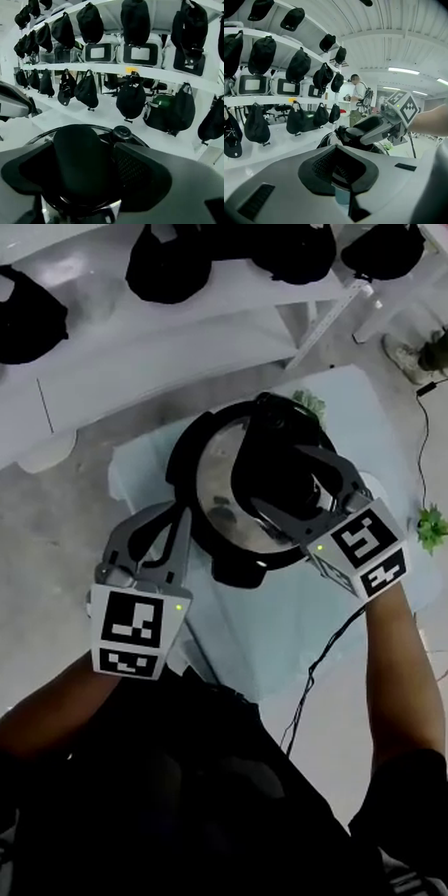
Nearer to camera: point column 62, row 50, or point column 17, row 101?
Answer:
point column 17, row 101
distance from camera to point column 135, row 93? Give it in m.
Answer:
approximately 0.449 m
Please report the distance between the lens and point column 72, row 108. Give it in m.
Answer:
approximately 0.782 m
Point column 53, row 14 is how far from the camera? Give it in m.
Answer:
approximately 0.500 m
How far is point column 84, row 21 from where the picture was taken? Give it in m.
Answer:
approximately 0.322 m
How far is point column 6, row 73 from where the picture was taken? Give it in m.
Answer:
approximately 1.777 m
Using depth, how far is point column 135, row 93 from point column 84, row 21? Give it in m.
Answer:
approximately 0.445 m
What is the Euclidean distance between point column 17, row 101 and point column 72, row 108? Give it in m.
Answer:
approximately 0.715 m
